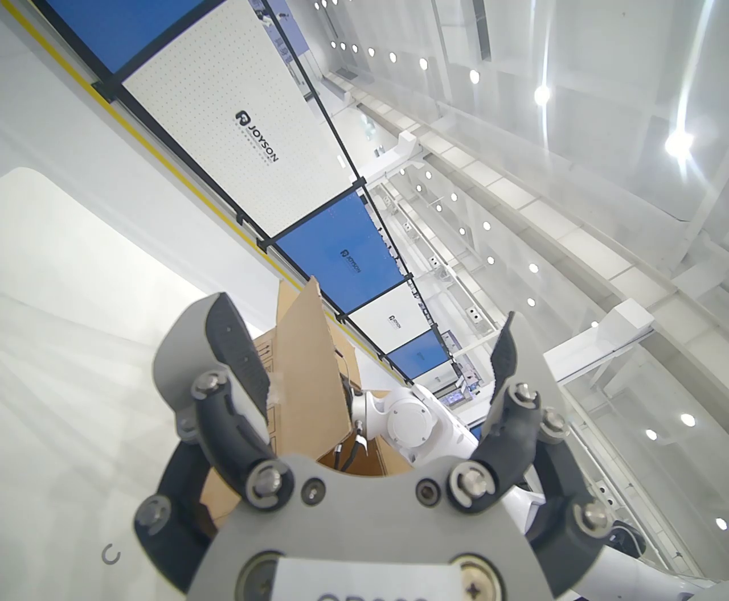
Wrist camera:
[request] What is the depth value of point (416, 21)? No need to be exact.
[reply] 26 feet
[request] Find the depth of point (167, 203). No need to be exact.
[reply] 6 feet
[request] What's the camera's distance to point (500, 159)? No need to be exact.
[reply] 28 feet
[request] From the camera's point of view, which is nearer: point (470, 155) or point (630, 182)?
[reply] point (630, 182)
[request] Tell me how far into the scene point (619, 348) sits, measured from the camera. No need to be exact.
[reply] 21 feet
[request] distance from point (167, 203) to point (619, 348)? No need to be exact.
[reply] 30 feet
[request] Estimate the camera's range to point (588, 28). No need to be exact.
[reply] 16 feet
